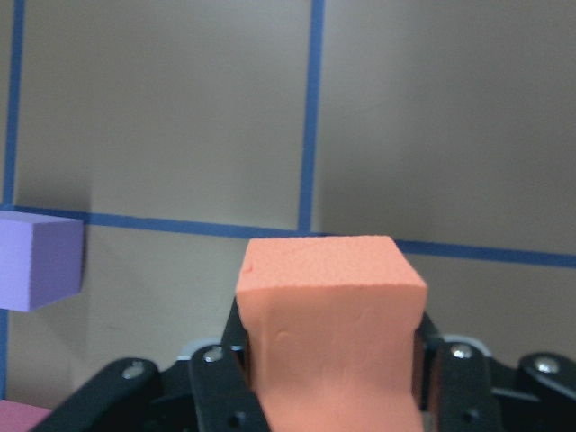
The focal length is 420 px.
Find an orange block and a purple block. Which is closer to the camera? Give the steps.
Orange block: at (330, 306), depth ~ 13.0 cm
Purple block: at (40, 247), depth ~ 28.5 cm
Comparison: 13.0 < 28.5
Closer to the camera: orange block
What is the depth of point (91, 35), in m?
0.32
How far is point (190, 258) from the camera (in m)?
0.32
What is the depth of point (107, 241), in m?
0.32
